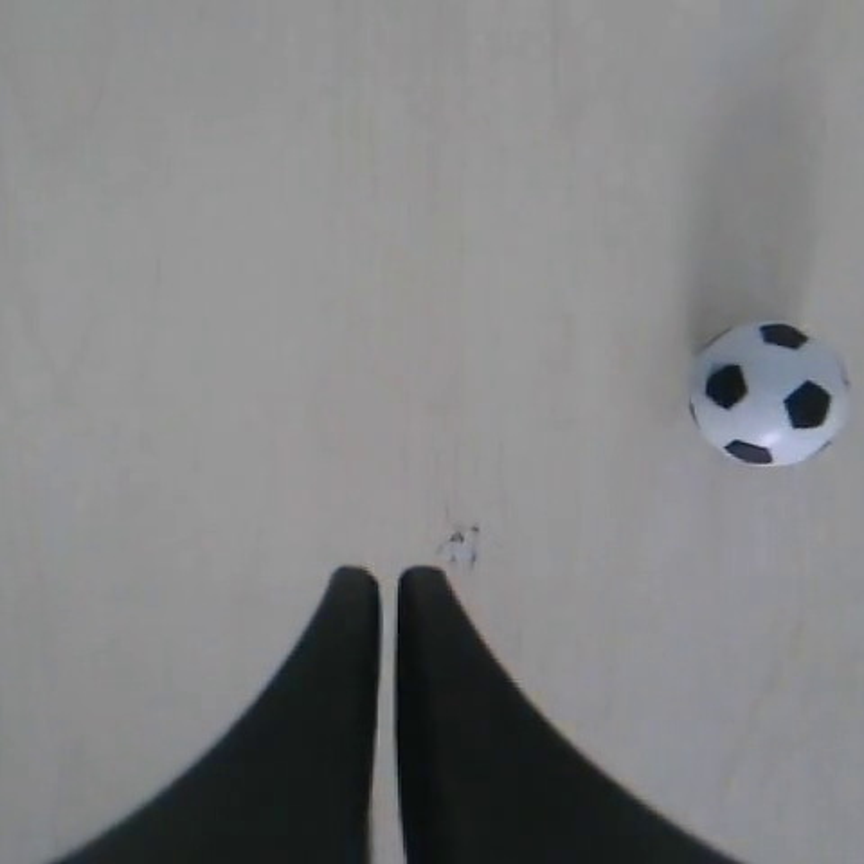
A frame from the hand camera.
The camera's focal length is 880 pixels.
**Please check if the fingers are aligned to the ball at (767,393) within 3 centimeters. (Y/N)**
N

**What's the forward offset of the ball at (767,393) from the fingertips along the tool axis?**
Approximately 8.4 centimeters.

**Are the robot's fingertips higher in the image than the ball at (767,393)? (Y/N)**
N.

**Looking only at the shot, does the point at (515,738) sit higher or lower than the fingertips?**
Lower.

